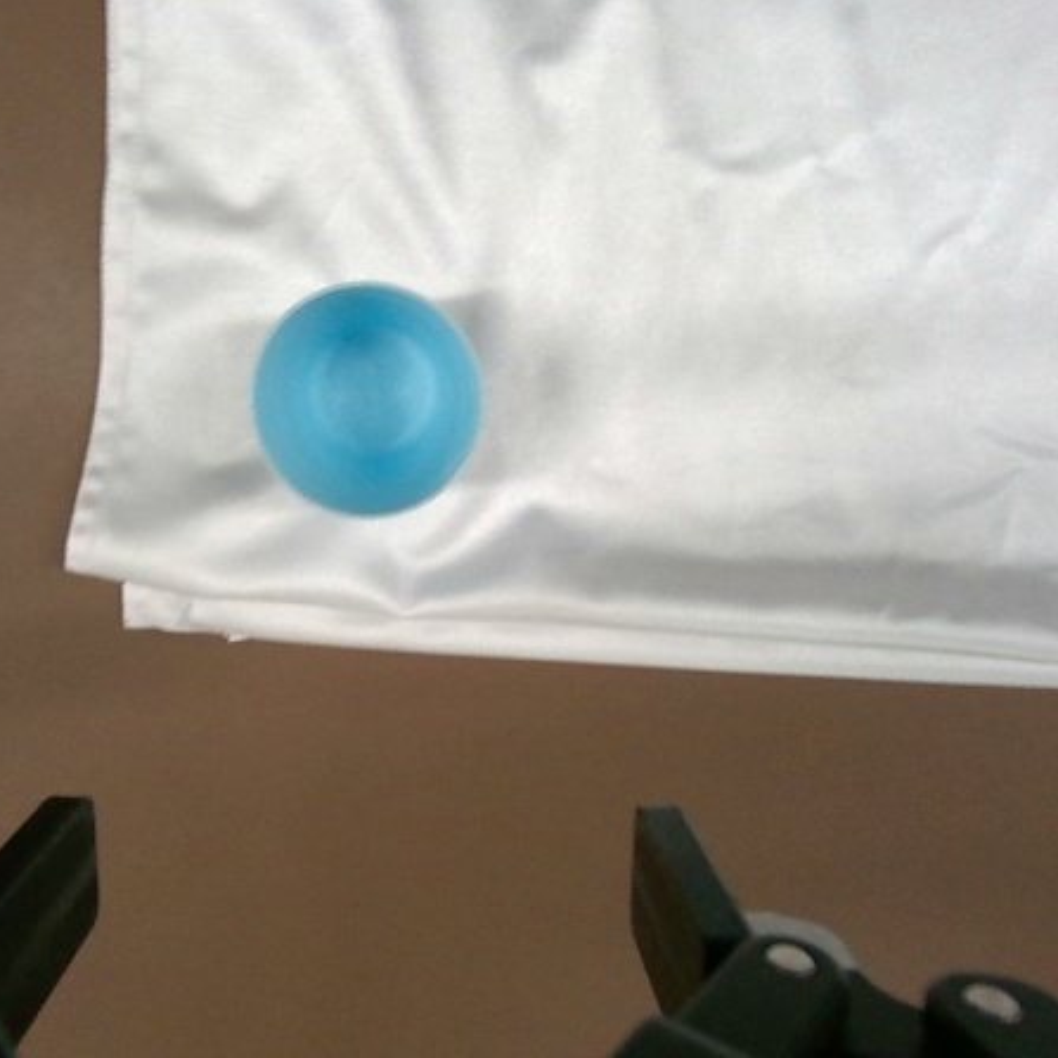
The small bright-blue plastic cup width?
2.9 inches
